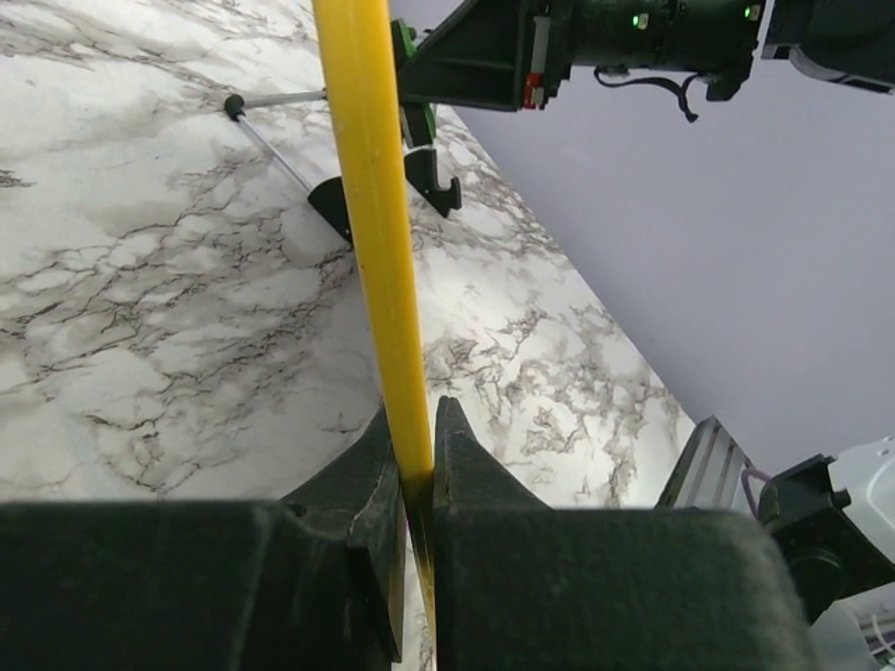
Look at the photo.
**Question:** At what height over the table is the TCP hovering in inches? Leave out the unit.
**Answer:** 5.7

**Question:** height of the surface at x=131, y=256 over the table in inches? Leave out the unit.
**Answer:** 0.0

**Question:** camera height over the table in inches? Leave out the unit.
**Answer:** 9.5

